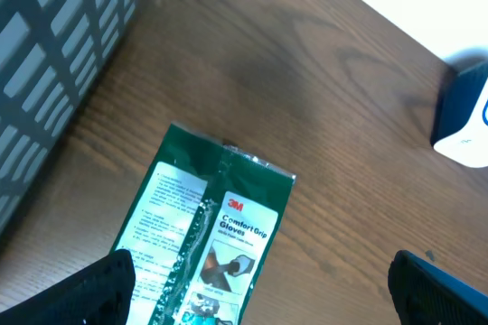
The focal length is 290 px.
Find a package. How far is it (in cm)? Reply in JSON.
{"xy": [204, 218], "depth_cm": 27.0}
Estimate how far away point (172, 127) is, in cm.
28.8
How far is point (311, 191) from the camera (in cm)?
32.6
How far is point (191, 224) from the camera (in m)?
0.265
